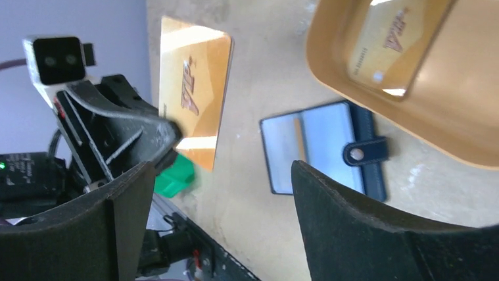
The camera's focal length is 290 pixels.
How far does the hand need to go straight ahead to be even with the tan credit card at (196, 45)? Around 57 millimeters.
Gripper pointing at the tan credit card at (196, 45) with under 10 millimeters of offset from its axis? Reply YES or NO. NO.
